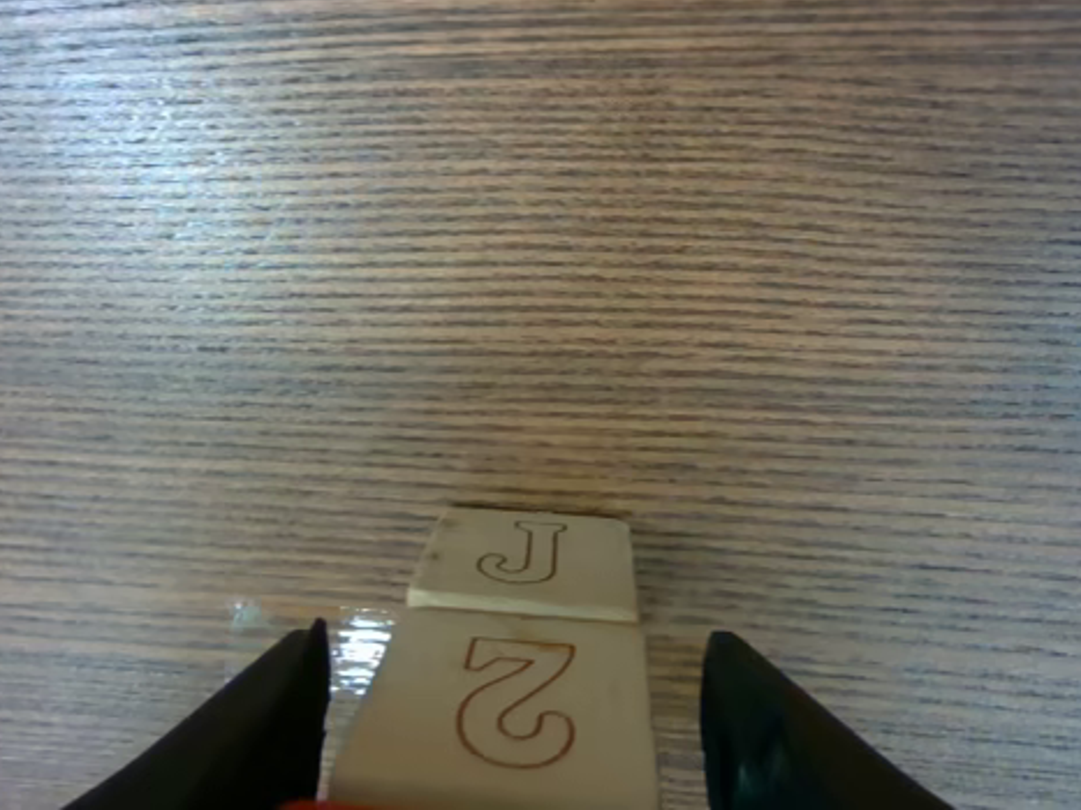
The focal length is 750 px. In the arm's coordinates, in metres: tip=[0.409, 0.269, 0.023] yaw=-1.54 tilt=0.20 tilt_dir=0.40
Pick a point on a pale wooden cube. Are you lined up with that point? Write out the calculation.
Pale wooden cube: at (503, 718)
Going straight down, the gripper lands at: (527, 551)
Offset right in the image ≈ 0.001 m
Offset up in the image ≈ 0.007 m (as if seen from straight overhead; perspective puts the point's pixel below the landing spot)
Image right, in the arm's axes = (cos(yaw), sin(yaw)) = (cos(-1.54), sin(-1.54)) = (0.031, -1.000)
Image up, in the arm's axes = (-sin(yaw), cos(yaw)) = (1.000, 0.031)
Move = offset right × image right + offset up × image up = 0.001 × (0.031, -1.000) + 0.007 × (1.000, 0.031) = (0.007, -0.001) m
Goal = tip + move = (0.409, 0.269) + (0.007, -0.001) = (0.416, 0.268) m
Length of the move = √(0.007² + (-0.001)²) = 0.007 m
Lined up (within 0.02 m)? 0.007 < 0.02, so yes
